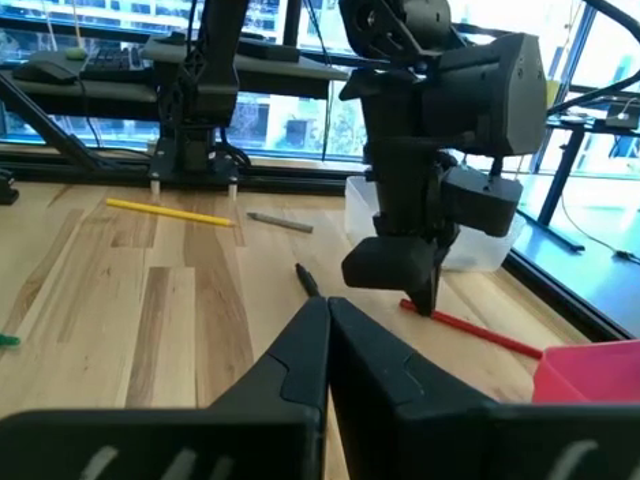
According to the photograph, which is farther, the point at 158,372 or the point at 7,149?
the point at 7,149

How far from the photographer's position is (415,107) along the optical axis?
1.100 ft

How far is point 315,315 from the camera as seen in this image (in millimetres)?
92

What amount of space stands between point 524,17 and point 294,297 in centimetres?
409.4

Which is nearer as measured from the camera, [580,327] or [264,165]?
[580,327]

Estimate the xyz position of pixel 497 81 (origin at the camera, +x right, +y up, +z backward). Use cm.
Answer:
(11.4, 10.3, -29.4)

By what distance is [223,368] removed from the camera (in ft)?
1.045

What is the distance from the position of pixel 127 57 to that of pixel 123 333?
93.0 cm

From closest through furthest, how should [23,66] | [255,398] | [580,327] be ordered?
[255,398] < [580,327] < [23,66]

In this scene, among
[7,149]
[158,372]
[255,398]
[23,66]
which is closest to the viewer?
[255,398]

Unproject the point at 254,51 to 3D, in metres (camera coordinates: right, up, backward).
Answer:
(-0.156, 0.445, -1.030)

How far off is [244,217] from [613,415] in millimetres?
545

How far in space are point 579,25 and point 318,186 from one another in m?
4.156

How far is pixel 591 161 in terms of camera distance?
14.208 feet

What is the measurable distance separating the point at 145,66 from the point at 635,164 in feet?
16.166

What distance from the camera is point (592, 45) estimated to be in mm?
3904

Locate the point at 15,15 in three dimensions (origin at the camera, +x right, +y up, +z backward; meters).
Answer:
(-2.053, 1.514, -2.814)

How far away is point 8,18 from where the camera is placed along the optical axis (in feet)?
9.250

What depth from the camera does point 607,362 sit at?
305 millimetres

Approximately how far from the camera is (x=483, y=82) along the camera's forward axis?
11.84 inches

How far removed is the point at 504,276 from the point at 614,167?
4.750m

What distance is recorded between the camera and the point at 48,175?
56.8 centimetres

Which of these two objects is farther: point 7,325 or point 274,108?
point 274,108
